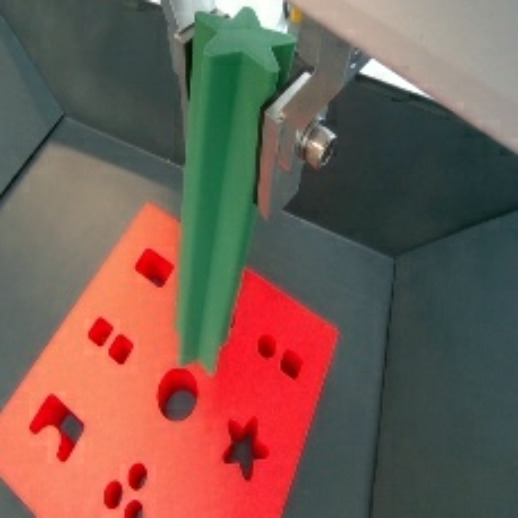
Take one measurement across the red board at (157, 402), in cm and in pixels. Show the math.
Physical size ≈ 22.8 cm
Opposite edges: (57, 335), (289, 490)
Size in pixels = √((289 − 57)² + (490 − 335)²) = 279 px
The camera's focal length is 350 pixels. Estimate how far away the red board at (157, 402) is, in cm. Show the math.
Depth = focal length × physical size ÷ size in pixels = 350 × 22.8 ÷ 279 = 28.6 cm
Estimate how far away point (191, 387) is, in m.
0.34
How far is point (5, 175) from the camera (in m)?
0.46
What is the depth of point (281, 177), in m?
0.12
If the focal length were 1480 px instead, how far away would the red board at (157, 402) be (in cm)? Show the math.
Depth = focal length × physical size ÷ size in pixels = 1480 × 22.8 ÷ 279 = 120.9 cm
